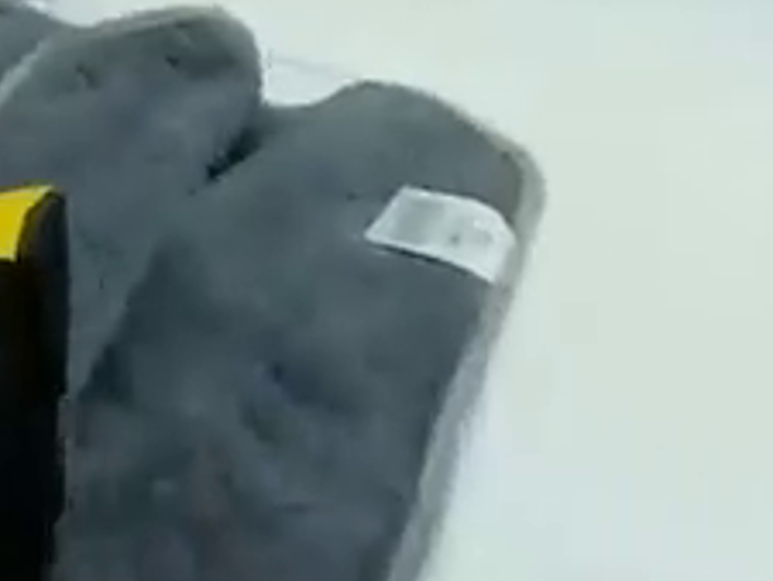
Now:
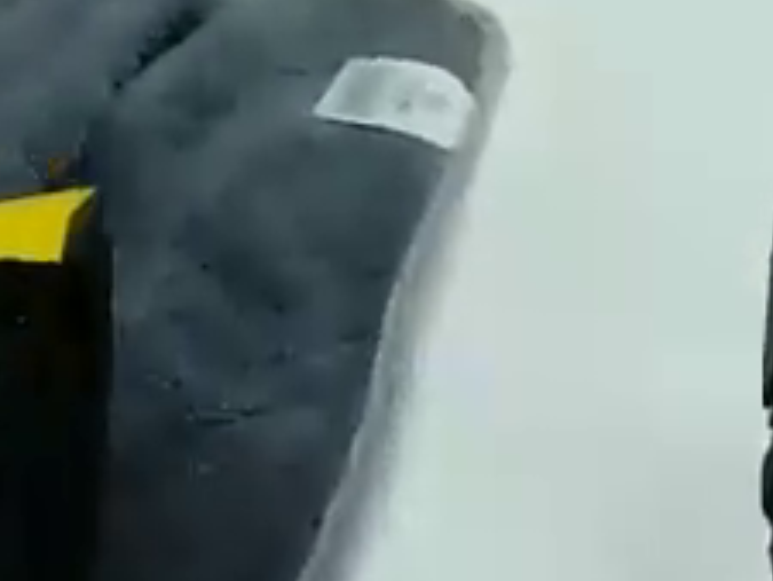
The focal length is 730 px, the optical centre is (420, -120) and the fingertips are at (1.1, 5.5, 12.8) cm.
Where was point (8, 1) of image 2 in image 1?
[69, 89]
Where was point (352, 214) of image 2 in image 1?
[404, 336]
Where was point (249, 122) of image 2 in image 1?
[307, 240]
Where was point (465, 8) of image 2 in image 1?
[506, 147]
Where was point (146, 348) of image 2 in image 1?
[215, 441]
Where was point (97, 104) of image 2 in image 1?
[166, 209]
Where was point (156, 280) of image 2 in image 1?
[221, 379]
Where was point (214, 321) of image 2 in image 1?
[277, 421]
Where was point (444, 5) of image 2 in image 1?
[489, 142]
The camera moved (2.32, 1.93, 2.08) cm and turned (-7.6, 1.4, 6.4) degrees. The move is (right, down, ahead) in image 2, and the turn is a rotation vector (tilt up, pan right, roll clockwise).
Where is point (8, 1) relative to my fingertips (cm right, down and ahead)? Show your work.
Match in image 1: (69, 89)
Lens distortion: too large to triangulate
Depth ≈ 28.3 cm
Right of the camera ≈ -18.3 cm
Down from the camera ≈ 5.4 cm
From the fingertips = (right, down, depth) - fingertips = (-18.3, 5.4, 28.3) - (1.1, 5.5, 12.8) = (-19.4, -0.1, 15.5) cm
Between the fingers? no
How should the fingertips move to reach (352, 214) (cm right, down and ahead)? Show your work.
Match in image 1: (404, 336)
Lens distortion: too large to triangulate
Depth ≈ 18.4 cm
Right of the camera ≈ -1.9 cm
Down from the camera ≈ 9.2 cm
From the fingertips = (right, down, depth) - fingertips = (-1.9, 9.2, 18.4) - (1.1, 5.5, 12.8) = (-3.0, 3.7, 5.6) cm
Between the fingers? no
